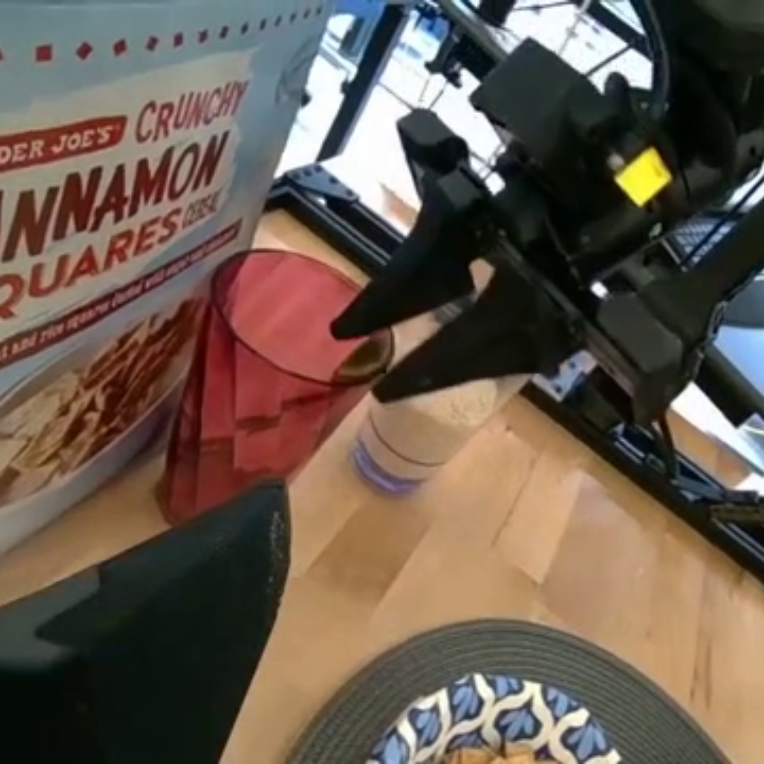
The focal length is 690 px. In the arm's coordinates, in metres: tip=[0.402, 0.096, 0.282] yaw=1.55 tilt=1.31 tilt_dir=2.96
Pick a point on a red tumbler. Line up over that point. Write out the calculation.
Red tumbler: pixel (264, 383)
Where the gripper would land: below the picture
Gap right in the picture ≈ -0.037 m
Gap up in the picture ≈ 0.160 m
Picture right, in the arm's axes = (cos(yaw), sin(yaw)) = (cos(1.55), sin(1.55)) = (0.021, 1.000)
Picture up, in the arm's axes = (-sin(yaw), cos(yaw)) = (-1.000, 0.021)
Move = gap right × picture right + gap up × picture up = -0.037 × (0.021, 1.000) + 0.160 × (-1.000, 0.021) = (-0.161, -0.034) m
Goal = tip + move = (0.402, 0.096) + (-0.161, -0.034) = (0.241, 0.062) m
Length of the move = √((-0.161)² + (-0.034)²) = 0.165 m
Lined up before the move (within 0.02 m)? 0.165 ≥ 0.02, so no
